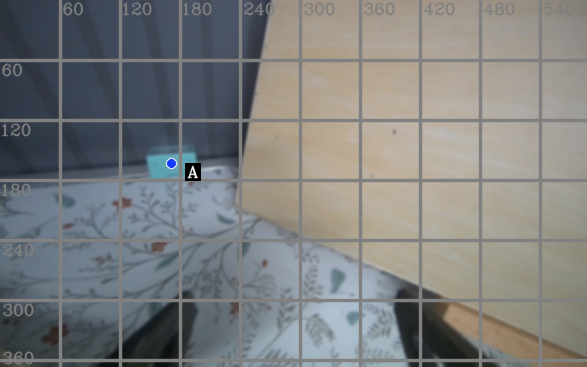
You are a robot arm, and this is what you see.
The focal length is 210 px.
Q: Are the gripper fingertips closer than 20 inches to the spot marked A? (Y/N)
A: Y
